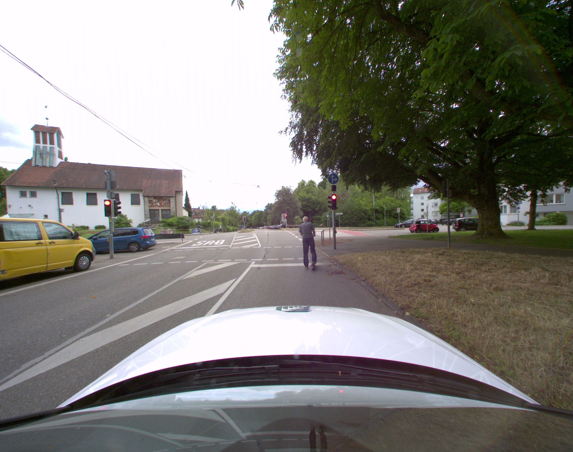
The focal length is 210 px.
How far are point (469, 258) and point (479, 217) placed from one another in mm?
8120

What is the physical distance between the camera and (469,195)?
12285mm

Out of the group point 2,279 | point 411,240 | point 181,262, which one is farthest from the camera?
point 411,240

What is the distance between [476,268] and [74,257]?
12294mm

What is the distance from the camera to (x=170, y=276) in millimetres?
6489

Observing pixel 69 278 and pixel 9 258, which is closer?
pixel 9 258

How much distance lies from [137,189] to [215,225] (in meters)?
16.7

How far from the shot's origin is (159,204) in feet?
139

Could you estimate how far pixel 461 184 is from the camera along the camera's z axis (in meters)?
15.0

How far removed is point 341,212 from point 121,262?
3897cm

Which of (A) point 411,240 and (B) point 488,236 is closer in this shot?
(B) point 488,236

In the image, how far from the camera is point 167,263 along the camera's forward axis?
29.9 ft

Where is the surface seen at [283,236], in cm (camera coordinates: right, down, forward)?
(-77, 127, 2293)

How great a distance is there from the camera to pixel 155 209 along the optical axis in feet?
138

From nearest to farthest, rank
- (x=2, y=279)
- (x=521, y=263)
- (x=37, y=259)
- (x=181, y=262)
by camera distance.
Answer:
(x=521, y=263)
(x=2, y=279)
(x=37, y=259)
(x=181, y=262)

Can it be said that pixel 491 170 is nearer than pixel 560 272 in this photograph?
No

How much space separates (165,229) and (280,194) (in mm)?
26741

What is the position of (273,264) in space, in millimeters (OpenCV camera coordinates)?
(-665, 1508, 8169)

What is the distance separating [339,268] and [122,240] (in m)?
14.0

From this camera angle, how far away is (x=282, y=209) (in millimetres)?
52145

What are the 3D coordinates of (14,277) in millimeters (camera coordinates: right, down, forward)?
(-7509, 1414, 5824)

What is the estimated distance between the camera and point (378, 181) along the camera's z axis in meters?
17.3

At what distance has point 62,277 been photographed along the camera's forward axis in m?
6.92
